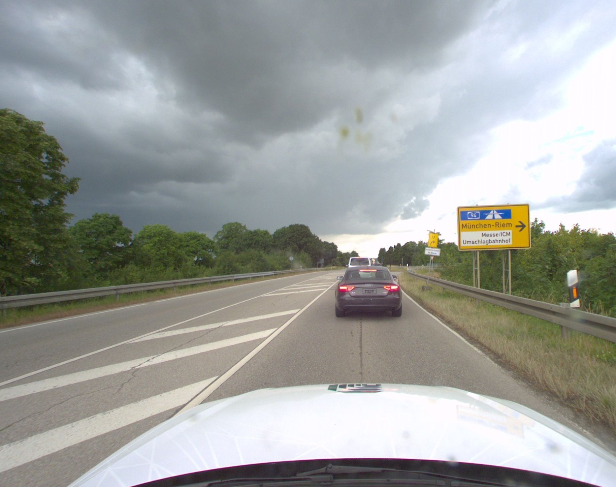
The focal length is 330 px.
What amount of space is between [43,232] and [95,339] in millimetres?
10879

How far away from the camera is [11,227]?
45.8 ft

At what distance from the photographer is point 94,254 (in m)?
43.2

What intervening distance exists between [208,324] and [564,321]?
7529 millimetres

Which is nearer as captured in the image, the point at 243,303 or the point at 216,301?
the point at 243,303

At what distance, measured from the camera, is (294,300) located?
13354 millimetres

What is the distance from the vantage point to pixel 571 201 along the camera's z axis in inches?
364

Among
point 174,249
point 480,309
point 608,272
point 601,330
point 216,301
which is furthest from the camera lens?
point 174,249

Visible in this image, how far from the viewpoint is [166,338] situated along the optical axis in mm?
7054

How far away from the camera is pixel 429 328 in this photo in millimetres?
6839

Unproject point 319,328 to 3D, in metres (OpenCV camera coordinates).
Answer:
(0.32, 1.96, 7.58)

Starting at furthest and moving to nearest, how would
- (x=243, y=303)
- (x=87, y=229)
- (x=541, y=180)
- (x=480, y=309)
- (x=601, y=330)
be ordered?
(x=87, y=229)
(x=243, y=303)
(x=541, y=180)
(x=480, y=309)
(x=601, y=330)

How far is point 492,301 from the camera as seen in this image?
7.18 metres

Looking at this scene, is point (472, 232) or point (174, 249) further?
point (174, 249)

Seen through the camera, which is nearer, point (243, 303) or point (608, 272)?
point (608, 272)

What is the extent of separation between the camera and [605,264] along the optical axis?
6.01m

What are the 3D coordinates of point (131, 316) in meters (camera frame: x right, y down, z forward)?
(-5.07, 2.15, 10.31)

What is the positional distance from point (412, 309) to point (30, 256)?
1422cm

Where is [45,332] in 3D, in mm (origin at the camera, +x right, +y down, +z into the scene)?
(-5969, 2053, 8379)

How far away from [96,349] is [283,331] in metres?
3.36

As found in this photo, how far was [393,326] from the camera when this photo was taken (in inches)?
289

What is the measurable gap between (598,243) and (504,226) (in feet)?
42.6

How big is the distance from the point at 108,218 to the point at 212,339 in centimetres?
4808
